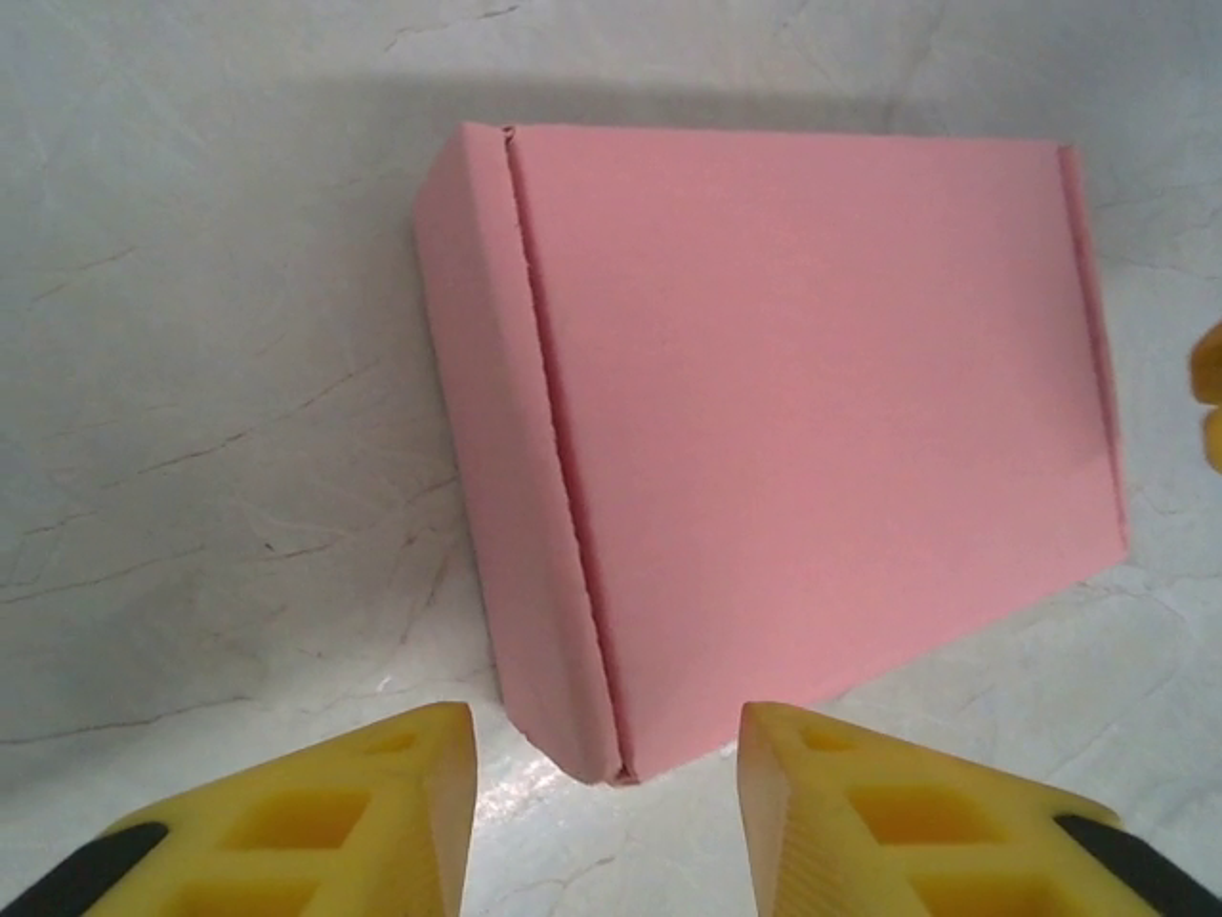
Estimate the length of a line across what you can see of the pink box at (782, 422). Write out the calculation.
True size ~ 9.8 cm
Endpoints: (736, 135), (826, 695)
Size in pixels = sqrt((826 - 736)**2 + (695 - 135)**2) = 567 px
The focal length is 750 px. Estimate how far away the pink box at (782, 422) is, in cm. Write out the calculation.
Distance from the camera = focal length * true size / size in pixels = 750 * 9.8 / 567 = 13.0 cm
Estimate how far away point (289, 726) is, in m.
0.131
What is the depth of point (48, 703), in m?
0.115
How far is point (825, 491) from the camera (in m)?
0.132
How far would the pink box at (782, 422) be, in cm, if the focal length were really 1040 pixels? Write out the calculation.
Distance from the camera = focal length * true size / size in pixels = 1040 * 9.8 / 567 = 18.0 cm
